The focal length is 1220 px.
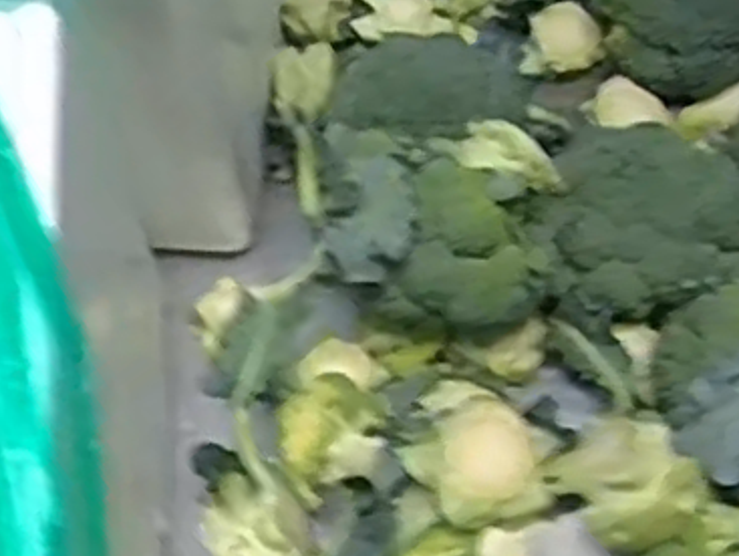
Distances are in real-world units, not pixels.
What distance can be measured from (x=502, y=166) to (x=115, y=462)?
0.836ft

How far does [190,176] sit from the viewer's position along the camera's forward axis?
65.0 centimetres

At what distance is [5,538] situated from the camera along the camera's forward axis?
1.258 ft

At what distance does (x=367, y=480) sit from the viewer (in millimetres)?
614

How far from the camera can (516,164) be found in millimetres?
647

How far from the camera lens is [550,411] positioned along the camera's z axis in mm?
648

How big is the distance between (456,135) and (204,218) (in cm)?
14.8

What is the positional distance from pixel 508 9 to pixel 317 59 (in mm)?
130

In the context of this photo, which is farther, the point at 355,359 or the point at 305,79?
the point at 305,79

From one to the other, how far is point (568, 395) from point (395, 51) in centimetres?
21.7

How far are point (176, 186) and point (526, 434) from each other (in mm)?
224

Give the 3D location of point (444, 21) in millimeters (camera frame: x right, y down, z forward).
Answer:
(47, -164, 773)

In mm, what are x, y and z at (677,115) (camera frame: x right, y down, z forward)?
(191, -101, 759)

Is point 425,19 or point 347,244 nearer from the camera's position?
point 347,244

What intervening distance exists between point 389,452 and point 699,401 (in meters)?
0.151

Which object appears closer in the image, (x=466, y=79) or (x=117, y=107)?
(x=117, y=107)

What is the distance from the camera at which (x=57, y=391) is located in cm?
41.6

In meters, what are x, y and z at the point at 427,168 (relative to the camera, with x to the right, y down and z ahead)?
(0.029, -0.054, 0.597)

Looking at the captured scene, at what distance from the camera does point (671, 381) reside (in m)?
0.615

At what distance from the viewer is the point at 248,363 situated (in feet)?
2.011

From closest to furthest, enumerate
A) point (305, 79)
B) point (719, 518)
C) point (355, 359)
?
point (719, 518) → point (355, 359) → point (305, 79)

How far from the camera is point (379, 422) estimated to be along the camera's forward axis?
638mm

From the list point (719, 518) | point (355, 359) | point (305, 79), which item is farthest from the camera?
point (305, 79)
